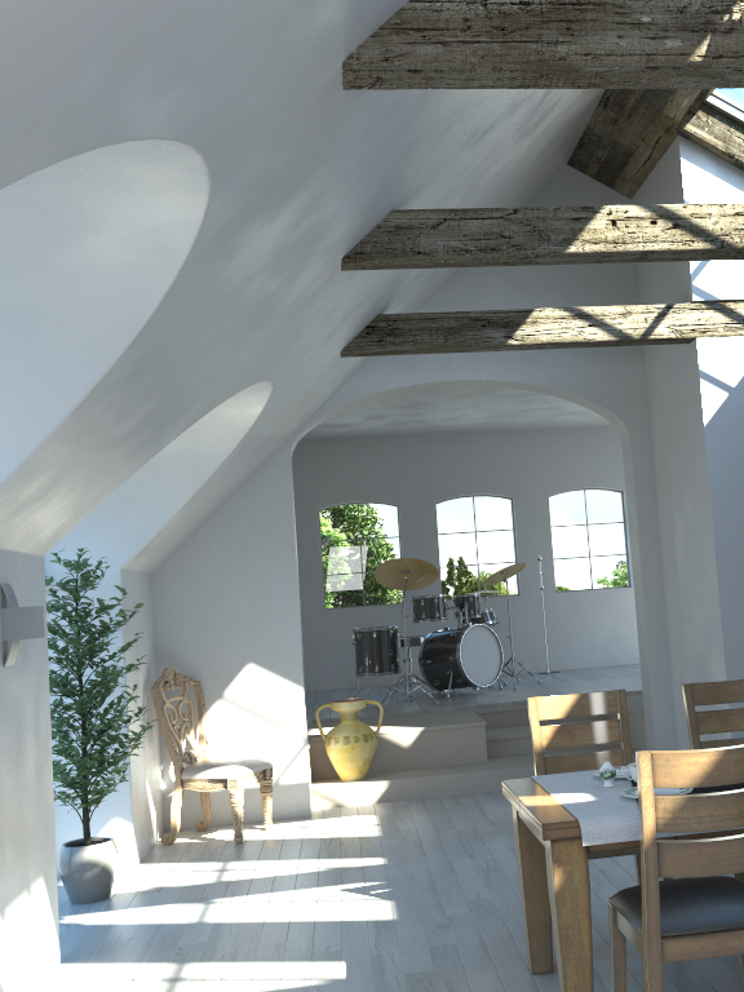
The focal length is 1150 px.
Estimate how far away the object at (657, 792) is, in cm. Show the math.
Opposite edges: (622, 792), (691, 793)
True size ≈ 24.2 cm
Apparent size = √((691 − 622)² + (793 − 792)²) = 69 px
Depth = focal length × true size ÷ apparent size = 1150 × 24.2 ÷ 69 = 403.3 cm
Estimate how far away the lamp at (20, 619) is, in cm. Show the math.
Opposite edges: (7, 583), (8, 666)
True size ≈ 33.2 cm
Apparent size = √((8 − 7)² + (666 − 583)²) = 83 px
Depth = focal length × true size ÷ apparent size = 1150 × 33.2 ÷ 83 = 460.0 cm
